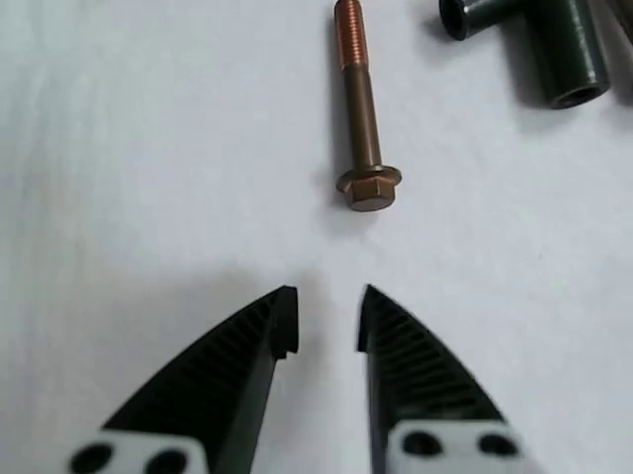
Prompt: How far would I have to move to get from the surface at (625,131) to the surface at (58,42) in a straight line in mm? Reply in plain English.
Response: Best guess: 193 millimetres.

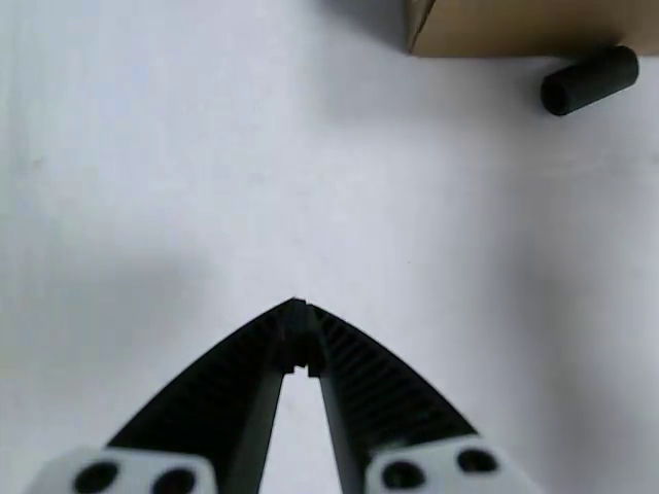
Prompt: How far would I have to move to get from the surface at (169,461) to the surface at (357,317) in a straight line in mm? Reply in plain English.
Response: Best guess: 118 millimetres.

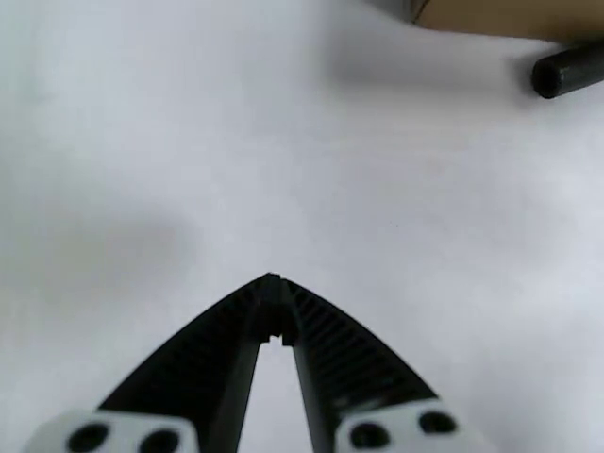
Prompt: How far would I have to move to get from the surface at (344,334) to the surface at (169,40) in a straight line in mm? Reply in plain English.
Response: Best guess: 152 millimetres.

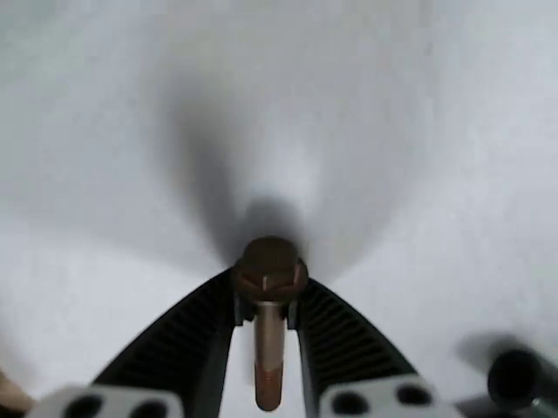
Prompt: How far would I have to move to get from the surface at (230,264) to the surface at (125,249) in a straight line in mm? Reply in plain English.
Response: Best guess: 34 millimetres.

